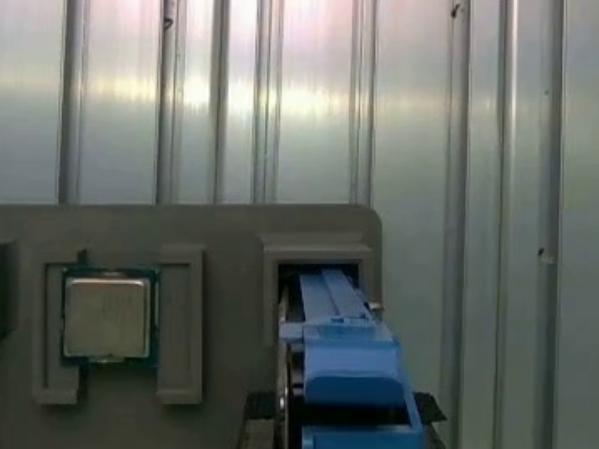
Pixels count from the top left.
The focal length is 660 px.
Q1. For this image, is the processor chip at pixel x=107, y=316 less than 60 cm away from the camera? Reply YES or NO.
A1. YES.

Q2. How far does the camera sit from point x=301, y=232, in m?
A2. 0.264 m.

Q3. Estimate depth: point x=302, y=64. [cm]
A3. Roughly 27.1 cm.

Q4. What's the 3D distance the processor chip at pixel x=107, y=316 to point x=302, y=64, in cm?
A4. Estimated: 12.7 cm.

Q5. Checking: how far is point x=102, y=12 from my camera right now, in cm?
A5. Estimated at 26.6 cm.

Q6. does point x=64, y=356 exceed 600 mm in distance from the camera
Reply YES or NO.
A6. NO.

